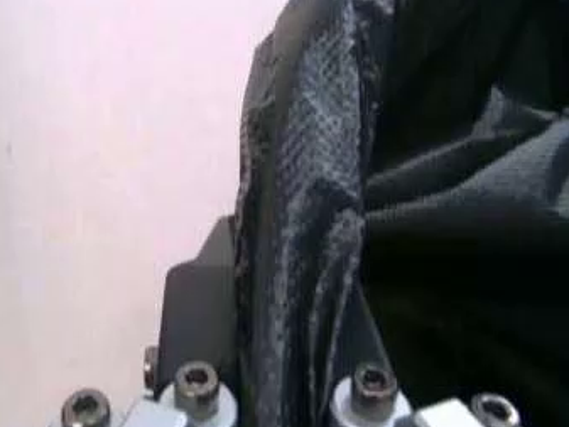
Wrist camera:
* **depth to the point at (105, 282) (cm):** 52
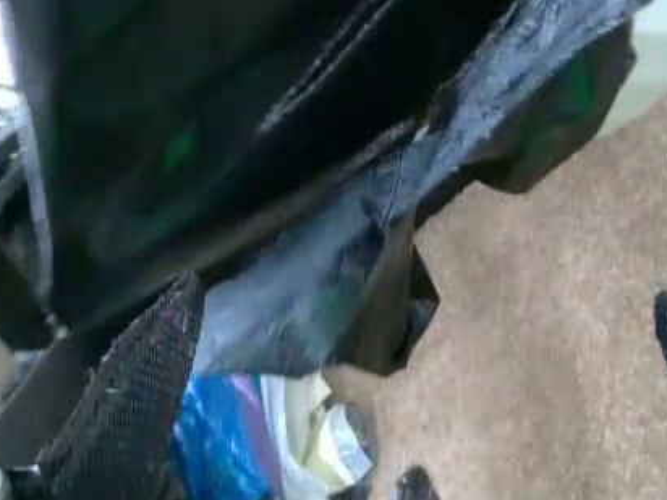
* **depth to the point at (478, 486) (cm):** 51
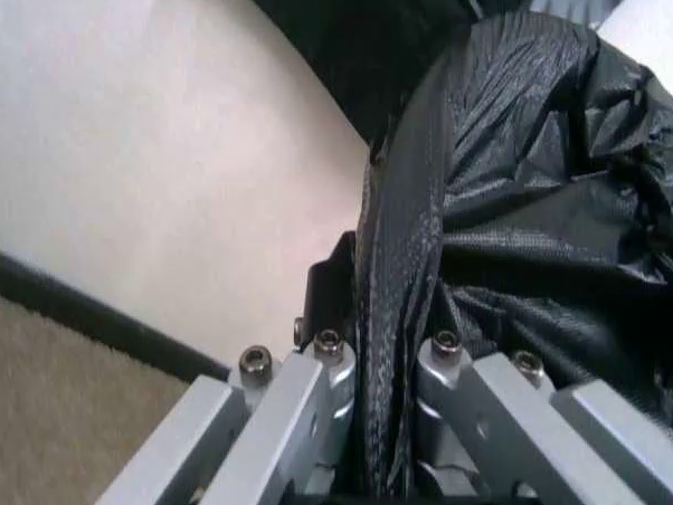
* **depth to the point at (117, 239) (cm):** 41
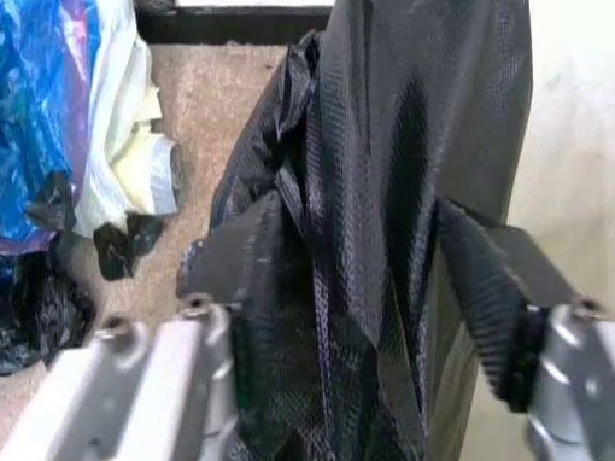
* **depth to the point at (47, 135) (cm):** 42
